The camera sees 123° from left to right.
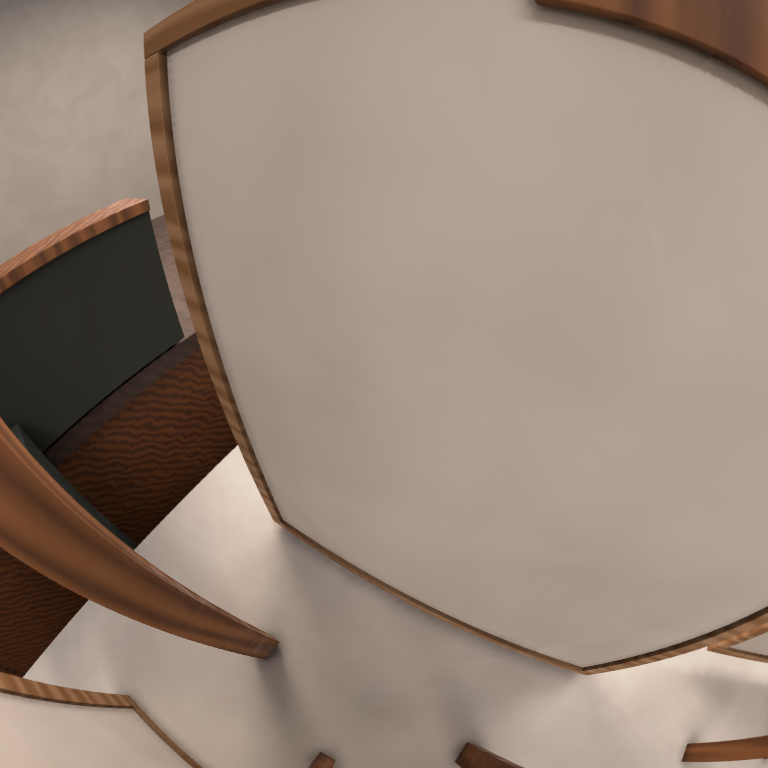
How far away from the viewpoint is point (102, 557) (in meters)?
0.20

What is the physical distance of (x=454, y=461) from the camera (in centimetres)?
34.4

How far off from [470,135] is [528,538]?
0.39 meters

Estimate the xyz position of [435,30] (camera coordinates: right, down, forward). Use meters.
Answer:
(0.029, -0.196, 0.128)

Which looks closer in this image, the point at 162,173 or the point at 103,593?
the point at 103,593

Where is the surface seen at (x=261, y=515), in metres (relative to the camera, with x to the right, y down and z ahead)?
(-0.345, 0.370, 0.922)

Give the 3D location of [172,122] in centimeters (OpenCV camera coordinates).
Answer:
(-22.1, -27.3, 25.7)

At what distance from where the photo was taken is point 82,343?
2.084ft

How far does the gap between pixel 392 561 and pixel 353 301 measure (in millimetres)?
526

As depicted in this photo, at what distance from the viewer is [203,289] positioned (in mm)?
402

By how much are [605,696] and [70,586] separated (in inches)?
43.00

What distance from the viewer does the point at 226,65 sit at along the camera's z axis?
193mm

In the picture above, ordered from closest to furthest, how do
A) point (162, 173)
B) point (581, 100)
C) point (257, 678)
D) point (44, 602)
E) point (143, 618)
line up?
1. point (581, 100)
2. point (143, 618)
3. point (162, 173)
4. point (257, 678)
5. point (44, 602)

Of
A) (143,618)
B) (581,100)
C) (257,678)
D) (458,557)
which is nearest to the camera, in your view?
(581,100)

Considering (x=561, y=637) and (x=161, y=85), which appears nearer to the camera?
(x=161, y=85)

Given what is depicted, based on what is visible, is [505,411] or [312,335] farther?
[312,335]

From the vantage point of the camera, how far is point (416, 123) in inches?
6.83

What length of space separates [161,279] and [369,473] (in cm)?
75.9

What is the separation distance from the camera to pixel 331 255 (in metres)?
0.27

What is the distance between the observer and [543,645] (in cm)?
56.4

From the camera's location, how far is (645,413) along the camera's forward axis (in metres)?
0.20

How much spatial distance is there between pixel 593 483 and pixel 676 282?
0.18 metres

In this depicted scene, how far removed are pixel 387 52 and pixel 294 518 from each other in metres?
0.84
